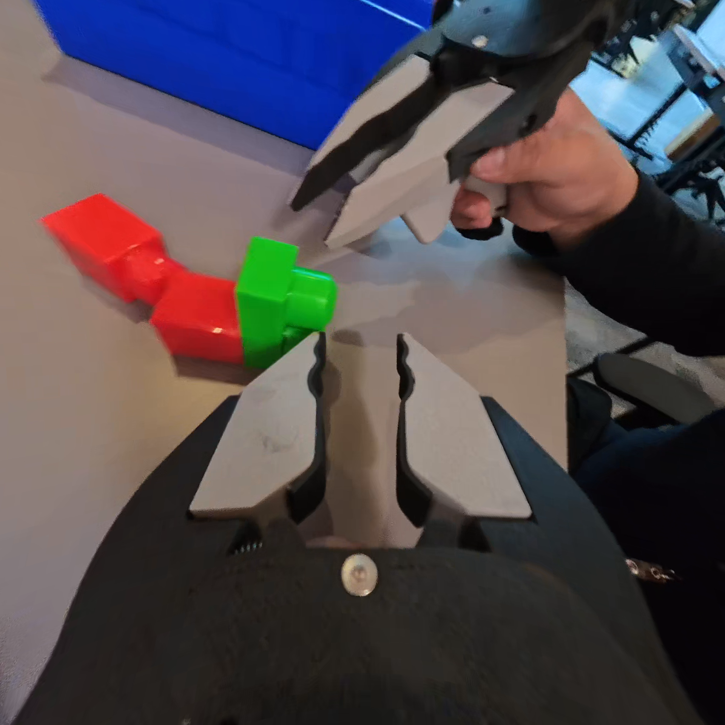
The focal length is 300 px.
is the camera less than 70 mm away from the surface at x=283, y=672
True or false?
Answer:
True
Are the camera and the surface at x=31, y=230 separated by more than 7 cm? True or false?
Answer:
True
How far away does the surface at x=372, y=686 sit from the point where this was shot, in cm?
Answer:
Estimated at 3.9 cm.
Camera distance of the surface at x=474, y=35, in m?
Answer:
Depth: 0.145 m.
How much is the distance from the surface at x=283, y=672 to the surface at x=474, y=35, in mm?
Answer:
Somewhere around 231 mm.
